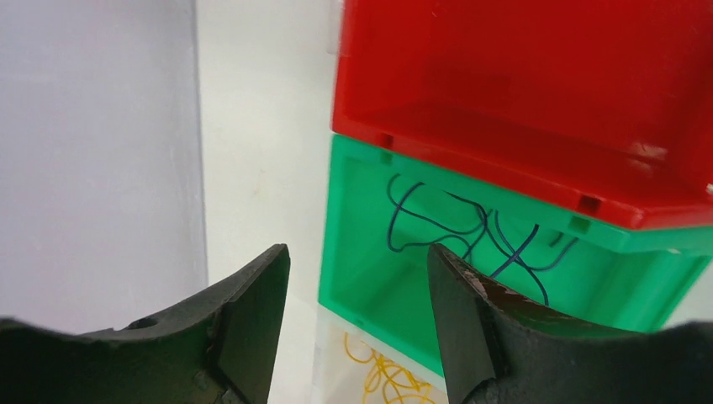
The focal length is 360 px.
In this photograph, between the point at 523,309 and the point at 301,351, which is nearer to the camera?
the point at 523,309

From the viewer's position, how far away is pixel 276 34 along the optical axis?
0.291 metres

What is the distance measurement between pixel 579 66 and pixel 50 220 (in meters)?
0.433

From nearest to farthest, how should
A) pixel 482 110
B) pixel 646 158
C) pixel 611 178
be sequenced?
pixel 611 178, pixel 646 158, pixel 482 110

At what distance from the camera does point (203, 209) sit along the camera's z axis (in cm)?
44.6

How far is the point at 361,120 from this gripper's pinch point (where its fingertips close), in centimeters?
6.9

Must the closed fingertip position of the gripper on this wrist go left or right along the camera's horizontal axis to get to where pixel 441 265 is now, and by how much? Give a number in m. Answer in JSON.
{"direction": "right", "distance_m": 0.028}

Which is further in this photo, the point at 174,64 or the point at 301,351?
the point at 301,351

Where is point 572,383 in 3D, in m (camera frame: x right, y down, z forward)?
(0.031, 0.026, 0.053)

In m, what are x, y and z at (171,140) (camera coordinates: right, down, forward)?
(-0.210, -0.069, 0.398)

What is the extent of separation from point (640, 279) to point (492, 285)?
118 mm

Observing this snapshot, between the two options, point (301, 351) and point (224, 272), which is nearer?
point (301, 351)

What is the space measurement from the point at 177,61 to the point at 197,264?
266 millimetres

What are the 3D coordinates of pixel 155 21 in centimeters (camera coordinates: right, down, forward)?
(-19.3, -16.9, 33.5)

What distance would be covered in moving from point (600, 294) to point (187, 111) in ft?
1.322

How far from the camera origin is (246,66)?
323 millimetres

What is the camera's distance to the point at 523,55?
19.9 cm

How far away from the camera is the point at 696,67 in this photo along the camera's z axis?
163mm

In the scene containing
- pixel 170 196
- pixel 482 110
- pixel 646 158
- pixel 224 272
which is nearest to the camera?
pixel 646 158

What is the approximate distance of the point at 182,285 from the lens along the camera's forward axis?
1.624ft

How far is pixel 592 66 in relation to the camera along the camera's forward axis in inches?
7.22

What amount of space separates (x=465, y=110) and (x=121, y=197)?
35.4 centimetres

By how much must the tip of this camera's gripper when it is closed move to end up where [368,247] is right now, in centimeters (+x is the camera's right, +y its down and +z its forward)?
(0.6, 1.1, 9.4)

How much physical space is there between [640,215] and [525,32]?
0.118 metres

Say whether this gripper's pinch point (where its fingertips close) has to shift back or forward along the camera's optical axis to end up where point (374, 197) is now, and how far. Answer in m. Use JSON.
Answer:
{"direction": "forward", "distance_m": 0.082}

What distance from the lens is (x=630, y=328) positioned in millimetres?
173

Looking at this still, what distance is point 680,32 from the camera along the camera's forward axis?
0.531 ft
